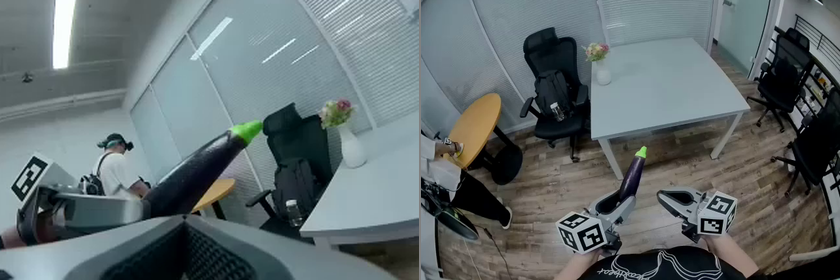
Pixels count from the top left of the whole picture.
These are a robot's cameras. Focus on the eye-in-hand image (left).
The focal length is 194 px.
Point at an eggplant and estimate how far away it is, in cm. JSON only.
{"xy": [200, 163], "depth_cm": 16.6}
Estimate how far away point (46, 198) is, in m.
0.177
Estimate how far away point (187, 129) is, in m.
2.538
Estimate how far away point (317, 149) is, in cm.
118.1
